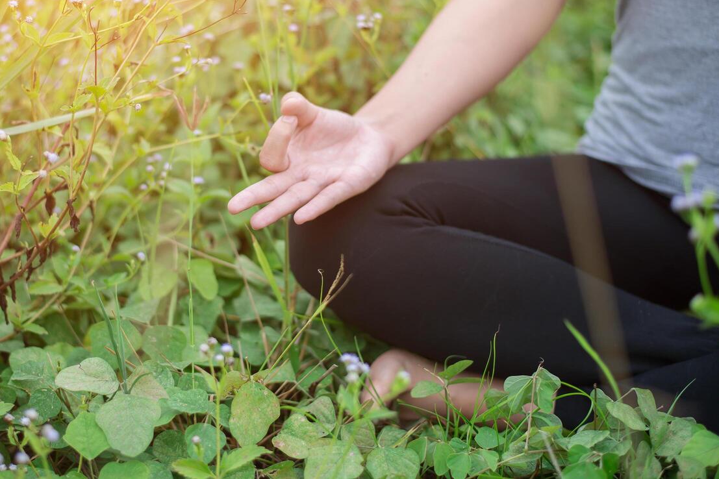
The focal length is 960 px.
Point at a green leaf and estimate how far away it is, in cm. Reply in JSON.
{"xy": [89, 377], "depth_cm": 109.4}
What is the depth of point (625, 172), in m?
1.42
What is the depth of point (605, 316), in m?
1.26
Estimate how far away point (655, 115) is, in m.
1.36
